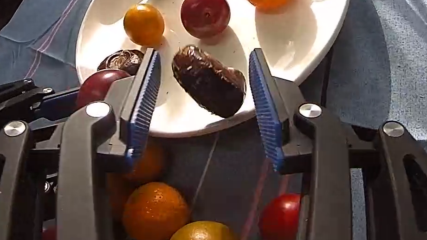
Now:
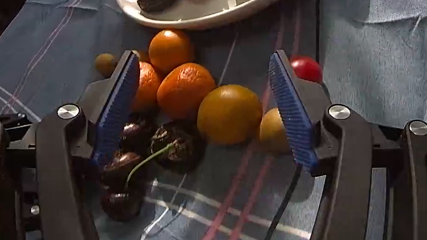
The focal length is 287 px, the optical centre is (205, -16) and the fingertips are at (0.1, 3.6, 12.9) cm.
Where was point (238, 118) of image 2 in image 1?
out of view
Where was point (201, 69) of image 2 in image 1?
[170, 200]
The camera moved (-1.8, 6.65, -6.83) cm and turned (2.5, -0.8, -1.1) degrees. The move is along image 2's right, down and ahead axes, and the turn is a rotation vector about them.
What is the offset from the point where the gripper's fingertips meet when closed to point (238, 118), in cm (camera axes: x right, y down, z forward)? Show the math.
Same point in image 1: out of view, so can't triangulate
Depth by eye ≈ 15.1 cm
Right of the camera ≈ 1.9 cm
Down from the camera ≈ 7.7 cm
From the fingertips = (right, down, depth) - fingertips = (1.9, 7.7, 15.1) - (0.1, 3.6, 12.9) = (1.8, 4.1, 2.2) cm
If I closed now, would that point be between the fingertips? no
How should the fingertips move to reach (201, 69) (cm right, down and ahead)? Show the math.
Same point in image 1: (170, 200)
Lens distortion: too large to triangulate
Depth by eye ≈ 18.8 cm
Right of the camera ≈ -0.3 cm
Down from the camera ≈ 5.8 cm
From the fingertips = (right, down, depth) - fingertips = (-0.3, 5.8, 18.8) - (0.1, 3.6, 12.9) = (-0.4, 2.2, 5.9) cm
If I closed now, would that point be between the fingertips? no
